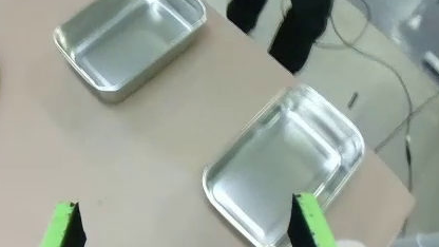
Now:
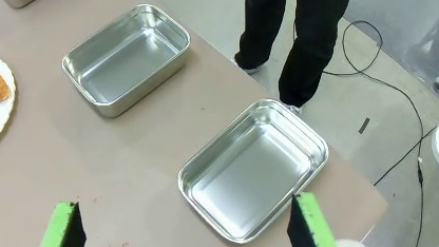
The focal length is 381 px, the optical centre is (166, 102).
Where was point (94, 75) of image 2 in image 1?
[90, 51]
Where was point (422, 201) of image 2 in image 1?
[410, 178]
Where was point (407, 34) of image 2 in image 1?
[396, 8]
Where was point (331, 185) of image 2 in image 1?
[361, 180]
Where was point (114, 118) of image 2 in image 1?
[117, 103]
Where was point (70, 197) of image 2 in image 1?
[69, 198]
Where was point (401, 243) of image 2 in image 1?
hidden
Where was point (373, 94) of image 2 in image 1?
[361, 67]
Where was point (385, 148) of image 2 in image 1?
[373, 123]
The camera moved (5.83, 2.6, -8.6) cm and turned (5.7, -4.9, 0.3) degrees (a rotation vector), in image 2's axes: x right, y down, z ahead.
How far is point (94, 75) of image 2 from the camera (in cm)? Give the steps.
In image 1: (90, 51)
Lens distortion: small
Without the rotation = (90, 51) rotated by (-5.7, 4.9, -0.3) degrees = (124, 90)
Disparity in x = 124 - 94 = 30 px
Pixels from centre = 124 - 166 = -42 px
Depth = (focal length × move right - pixels from centre × move ahead) / disparity = (381 × 5.83 - (-42) × (-8.6)) / 30 = (2221.23 - 361.2) / 30 = 1860.03 / 30 = 62.0 cm
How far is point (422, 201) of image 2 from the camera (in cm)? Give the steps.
In image 1: (410, 178)
Lens distortion: too large to triangulate
Estimated depth ≈ 128.0 cm
